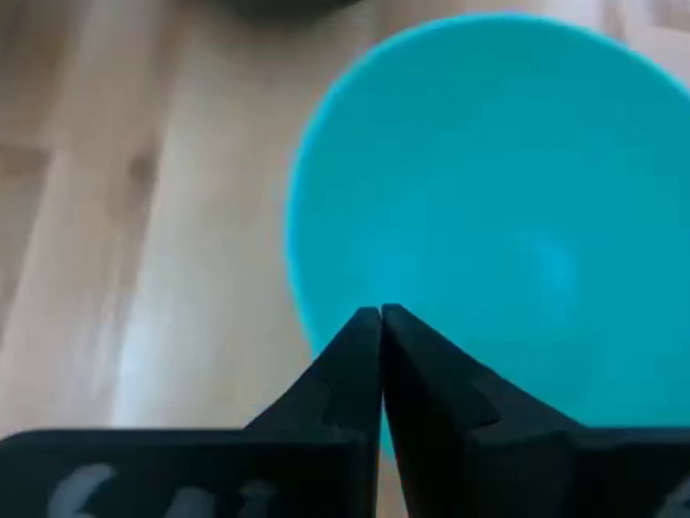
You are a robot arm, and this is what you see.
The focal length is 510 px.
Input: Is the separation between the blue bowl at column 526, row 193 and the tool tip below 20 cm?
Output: Yes
